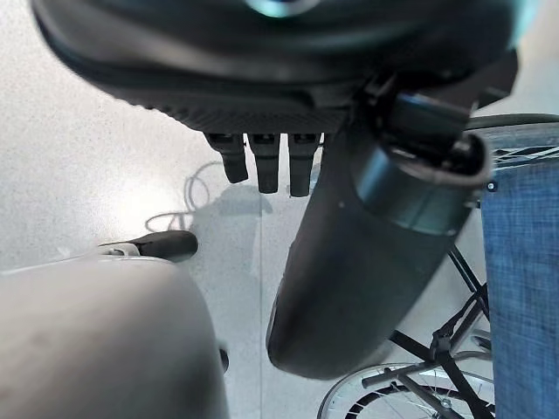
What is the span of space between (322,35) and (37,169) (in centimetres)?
68.5

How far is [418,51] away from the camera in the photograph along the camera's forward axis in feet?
0.141

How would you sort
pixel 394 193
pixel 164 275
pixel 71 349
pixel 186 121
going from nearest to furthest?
1. pixel 394 193
2. pixel 186 121
3. pixel 71 349
4. pixel 164 275

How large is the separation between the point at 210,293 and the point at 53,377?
45.7 cm

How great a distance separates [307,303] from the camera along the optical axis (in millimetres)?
61

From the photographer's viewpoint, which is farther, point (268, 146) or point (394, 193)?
point (268, 146)

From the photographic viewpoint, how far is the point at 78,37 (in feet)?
0.144

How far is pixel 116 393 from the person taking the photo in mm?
111

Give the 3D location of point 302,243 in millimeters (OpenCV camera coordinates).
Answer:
(2, 5, 60)

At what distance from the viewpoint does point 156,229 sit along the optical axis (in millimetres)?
555

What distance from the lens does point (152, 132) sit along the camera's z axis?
1.763 ft

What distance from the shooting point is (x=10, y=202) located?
0.503m

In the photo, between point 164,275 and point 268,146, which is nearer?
point 268,146

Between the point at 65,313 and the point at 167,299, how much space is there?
5.1cm

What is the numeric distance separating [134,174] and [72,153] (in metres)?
0.116

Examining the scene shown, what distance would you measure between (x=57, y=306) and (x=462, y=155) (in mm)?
178

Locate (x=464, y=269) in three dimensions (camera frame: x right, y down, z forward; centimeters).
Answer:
(31.8, 9.3, 49.4)

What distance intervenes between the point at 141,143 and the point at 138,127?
0.031 meters

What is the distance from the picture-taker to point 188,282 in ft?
0.647

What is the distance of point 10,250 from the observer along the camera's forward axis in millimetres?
510

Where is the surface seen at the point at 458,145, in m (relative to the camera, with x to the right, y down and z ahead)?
(0.030, -0.014, 0.049)

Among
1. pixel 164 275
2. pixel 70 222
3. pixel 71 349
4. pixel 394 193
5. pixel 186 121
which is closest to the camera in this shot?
pixel 394 193
